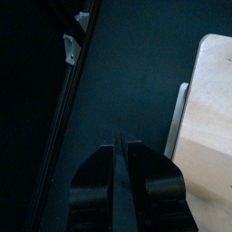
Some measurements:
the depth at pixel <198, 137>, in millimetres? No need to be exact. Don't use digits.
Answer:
ninety-seven millimetres
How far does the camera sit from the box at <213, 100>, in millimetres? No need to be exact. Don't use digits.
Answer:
ninety-seven millimetres
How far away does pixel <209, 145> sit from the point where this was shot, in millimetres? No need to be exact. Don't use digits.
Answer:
ninety-five millimetres
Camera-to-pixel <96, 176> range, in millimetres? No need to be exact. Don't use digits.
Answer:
seventy-six millimetres
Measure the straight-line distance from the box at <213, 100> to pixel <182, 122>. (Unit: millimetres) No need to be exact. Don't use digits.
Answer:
twenty-three millimetres
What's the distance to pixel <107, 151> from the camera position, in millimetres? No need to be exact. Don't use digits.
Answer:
one hundred five millimetres
